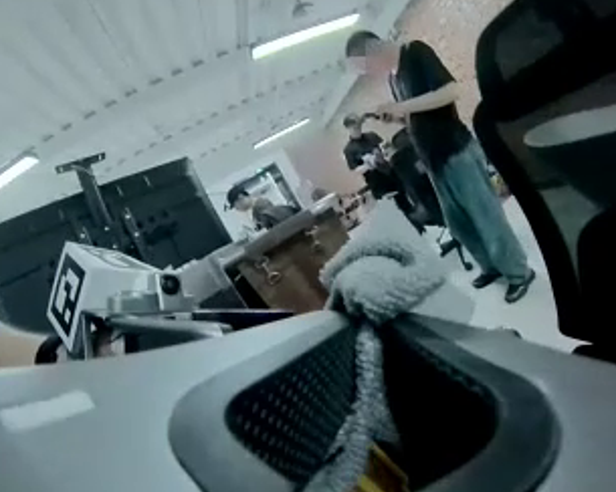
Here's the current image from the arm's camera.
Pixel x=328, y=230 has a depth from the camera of 0.76 m.
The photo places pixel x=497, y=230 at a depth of 1.51 m.
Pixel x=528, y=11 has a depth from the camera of 0.29 m.
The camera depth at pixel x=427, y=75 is 1.26 m.
